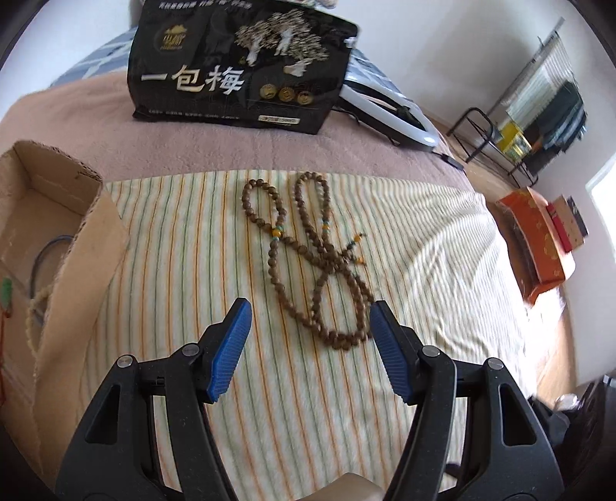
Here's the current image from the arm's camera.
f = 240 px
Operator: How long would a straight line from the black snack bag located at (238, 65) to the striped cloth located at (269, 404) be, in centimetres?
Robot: 28.7 centimetres
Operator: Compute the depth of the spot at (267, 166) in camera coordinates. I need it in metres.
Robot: 0.217 metres
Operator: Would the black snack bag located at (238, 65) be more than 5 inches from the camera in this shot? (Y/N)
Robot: Y
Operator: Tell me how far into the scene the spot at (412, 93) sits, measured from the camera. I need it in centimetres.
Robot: 142.8 centimetres
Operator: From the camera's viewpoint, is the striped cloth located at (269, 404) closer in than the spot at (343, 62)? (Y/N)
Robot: Y
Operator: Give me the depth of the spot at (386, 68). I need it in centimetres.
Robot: 124.1 centimetres
